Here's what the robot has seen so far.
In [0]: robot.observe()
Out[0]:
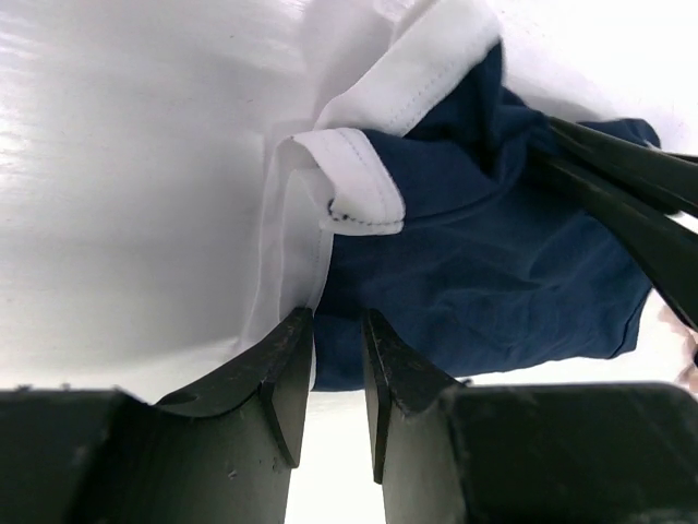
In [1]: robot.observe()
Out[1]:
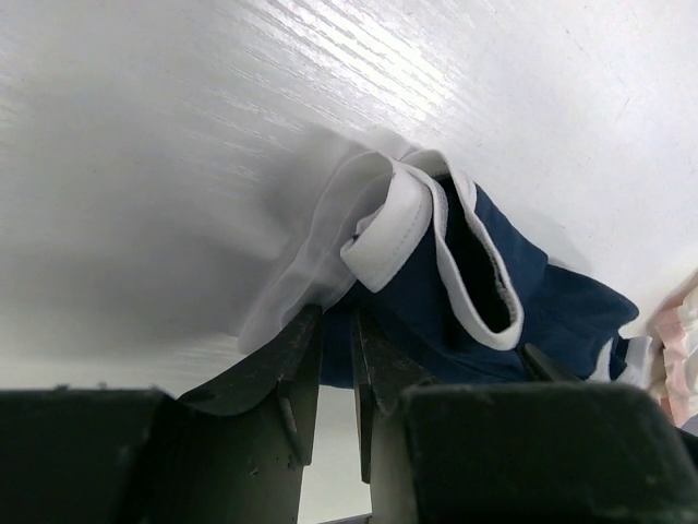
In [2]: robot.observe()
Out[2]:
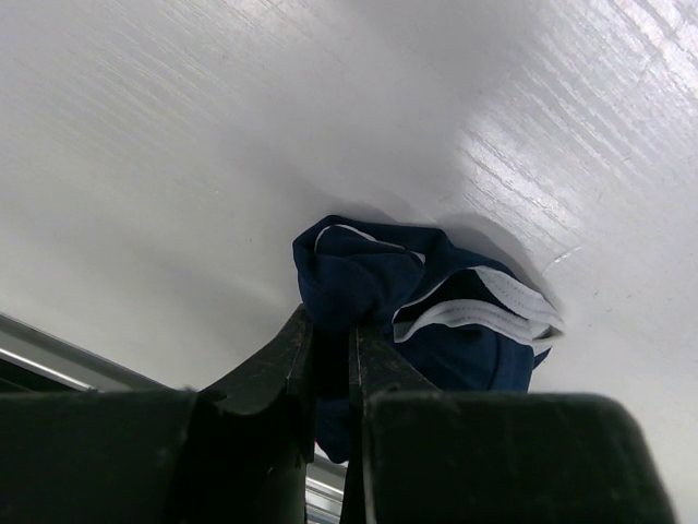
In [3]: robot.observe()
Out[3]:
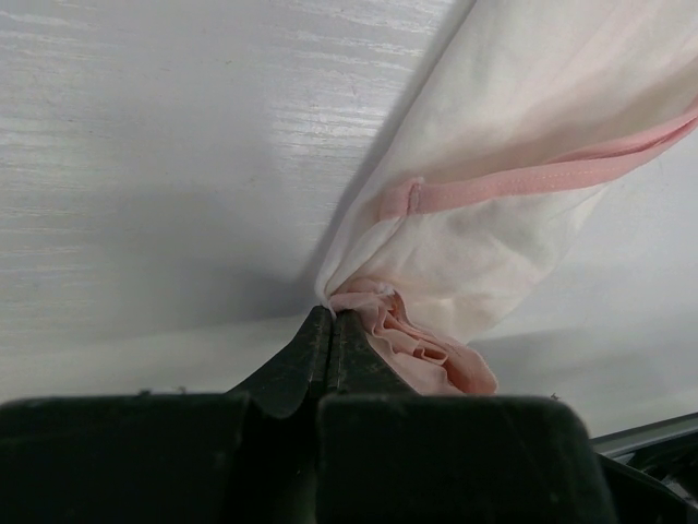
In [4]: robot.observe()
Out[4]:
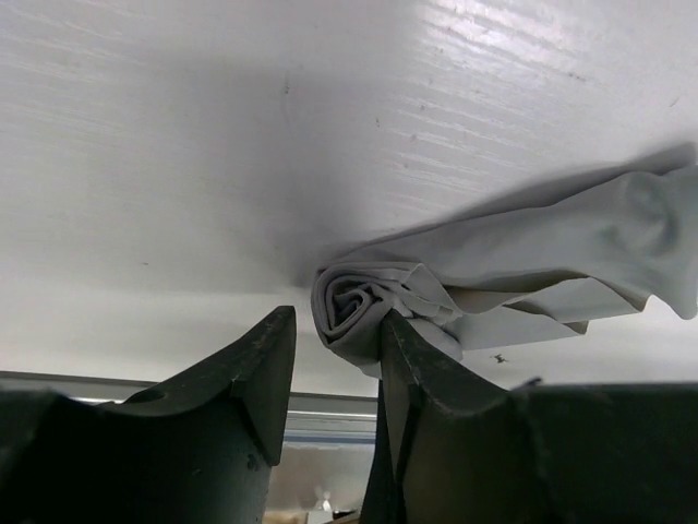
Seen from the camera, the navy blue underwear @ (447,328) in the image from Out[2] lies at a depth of 5.9 inches.
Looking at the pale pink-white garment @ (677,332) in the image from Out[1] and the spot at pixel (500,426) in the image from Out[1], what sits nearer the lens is the spot at pixel (500,426) in the image from Out[1].
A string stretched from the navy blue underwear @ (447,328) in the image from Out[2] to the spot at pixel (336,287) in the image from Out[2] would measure 1.9 inches.
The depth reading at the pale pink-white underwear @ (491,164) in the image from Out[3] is 5.2 inches.
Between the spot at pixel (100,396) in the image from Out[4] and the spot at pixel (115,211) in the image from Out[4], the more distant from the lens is the spot at pixel (100,396) in the image from Out[4].
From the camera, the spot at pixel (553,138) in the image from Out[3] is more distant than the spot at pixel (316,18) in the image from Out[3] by 1.4 inches.
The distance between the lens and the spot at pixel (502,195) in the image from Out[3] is 5.2 inches.
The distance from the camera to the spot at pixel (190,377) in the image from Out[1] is 5.7 inches.
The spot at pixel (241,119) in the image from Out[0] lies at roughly 4.3 inches from the camera.
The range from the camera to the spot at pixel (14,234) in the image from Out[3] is 4.2 inches.
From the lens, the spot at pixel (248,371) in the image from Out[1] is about 3.5 inches away.
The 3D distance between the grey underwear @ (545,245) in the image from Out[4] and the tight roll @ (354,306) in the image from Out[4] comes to 2.5 inches.
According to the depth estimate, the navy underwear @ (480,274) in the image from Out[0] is 6.8 inches from the camera.
